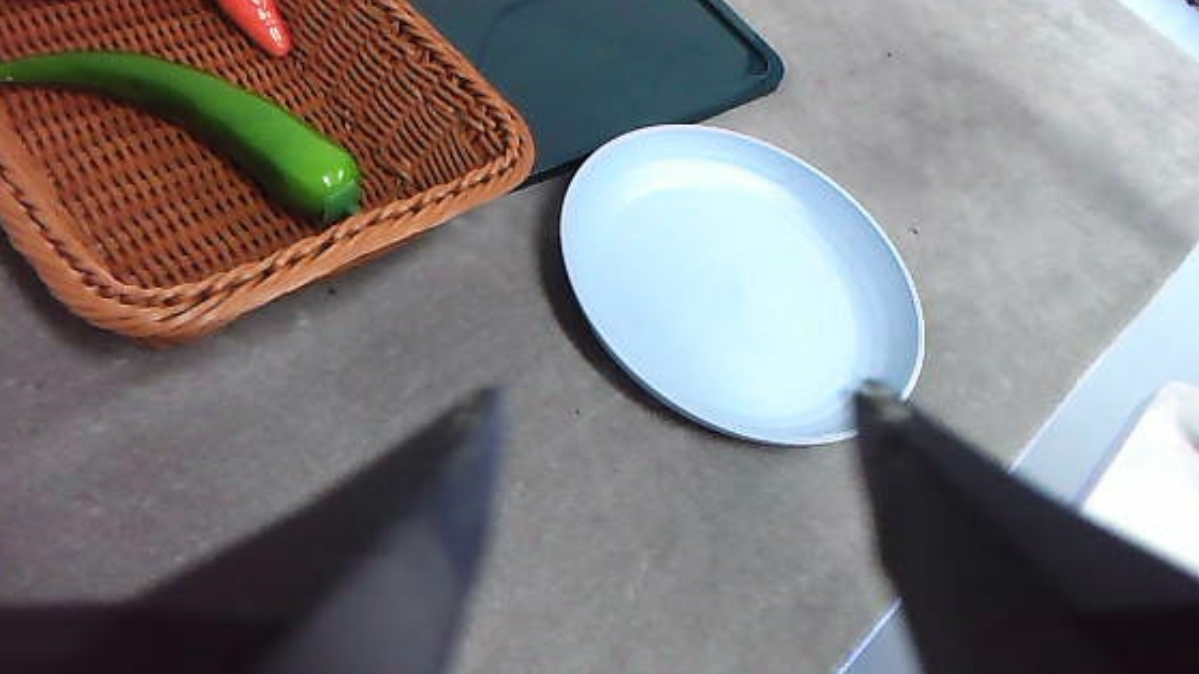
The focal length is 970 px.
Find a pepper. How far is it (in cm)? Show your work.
Location: (183, 108)
Opposite edges: (47, 54), (361, 191)
Apparent size = √((361 - 47)² + (191 - 54)²) = 343 px
Physical size ≈ 14.5 cm
Depth = focal length · physical size / apparent size = 970 · 14.5 / 343 = 41.0 cm
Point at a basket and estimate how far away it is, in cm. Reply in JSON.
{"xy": [440, 91], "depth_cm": 45.4}
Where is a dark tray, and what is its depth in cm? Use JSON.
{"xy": [590, 35], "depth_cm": 60.5}
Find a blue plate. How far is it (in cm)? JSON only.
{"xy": [743, 284], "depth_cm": 51.3}
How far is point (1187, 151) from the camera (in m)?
0.812
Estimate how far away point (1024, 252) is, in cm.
63.3
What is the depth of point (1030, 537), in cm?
8.8
